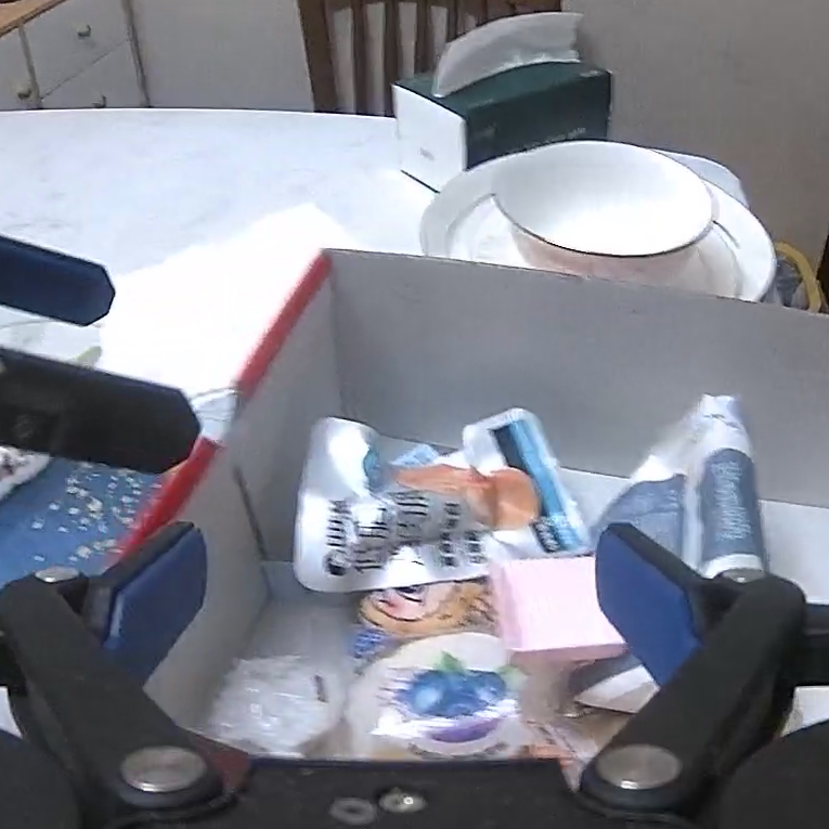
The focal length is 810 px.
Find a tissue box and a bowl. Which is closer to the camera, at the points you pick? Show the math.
Tissue box: pixel (539, 104), depth: about 55.9 cm
Bowl: pixel (581, 196), depth: about 44.1 cm
Comparison: 44.1 < 55.9
Answer: bowl
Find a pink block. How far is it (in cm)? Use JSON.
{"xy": [551, 618], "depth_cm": 25.8}
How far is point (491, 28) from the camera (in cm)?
53.9
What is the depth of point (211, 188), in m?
0.625
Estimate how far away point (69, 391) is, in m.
0.141
